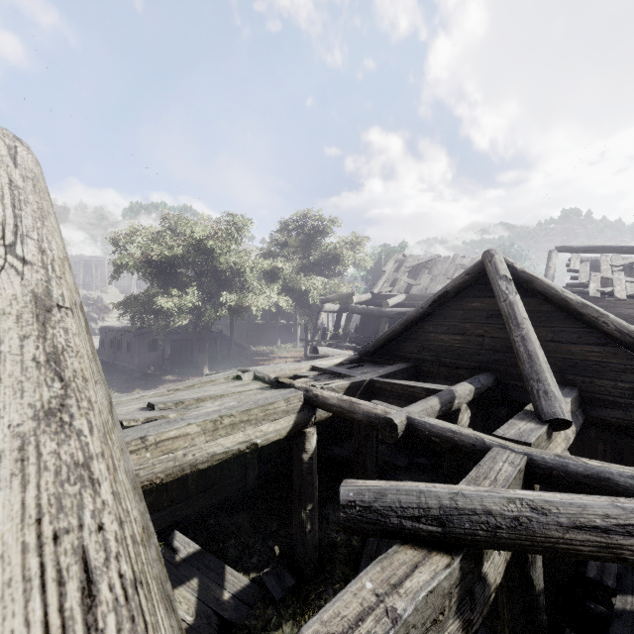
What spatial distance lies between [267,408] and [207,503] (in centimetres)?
413

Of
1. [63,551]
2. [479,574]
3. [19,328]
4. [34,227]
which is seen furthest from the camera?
[479,574]

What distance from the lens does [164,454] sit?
482 cm

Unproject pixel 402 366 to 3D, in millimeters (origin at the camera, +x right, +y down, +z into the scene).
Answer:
(2587, 1480, 9570)

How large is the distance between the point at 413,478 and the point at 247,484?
15.3 feet

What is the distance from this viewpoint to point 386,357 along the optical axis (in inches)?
430

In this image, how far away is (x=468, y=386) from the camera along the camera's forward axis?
7.01 meters

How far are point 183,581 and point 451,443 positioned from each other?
597cm

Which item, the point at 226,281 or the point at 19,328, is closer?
the point at 19,328

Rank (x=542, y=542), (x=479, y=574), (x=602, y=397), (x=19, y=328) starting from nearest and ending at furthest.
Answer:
(x=19, y=328) → (x=542, y=542) → (x=479, y=574) → (x=602, y=397)

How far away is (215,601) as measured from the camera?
20.5 feet

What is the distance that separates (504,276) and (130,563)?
8.36 metres

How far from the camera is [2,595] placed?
44 centimetres

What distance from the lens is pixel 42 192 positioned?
166cm

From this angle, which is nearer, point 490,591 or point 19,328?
point 19,328

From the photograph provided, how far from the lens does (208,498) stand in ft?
26.7

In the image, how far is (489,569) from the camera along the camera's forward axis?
2867 millimetres

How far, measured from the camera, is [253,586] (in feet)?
22.1

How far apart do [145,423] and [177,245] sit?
50.7ft

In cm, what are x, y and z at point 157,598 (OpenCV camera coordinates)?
(-30, 52, 59)

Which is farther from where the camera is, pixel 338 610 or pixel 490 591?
pixel 490 591

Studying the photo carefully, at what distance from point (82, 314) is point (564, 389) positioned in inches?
339

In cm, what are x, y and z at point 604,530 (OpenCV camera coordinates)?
(211, 157, 233)
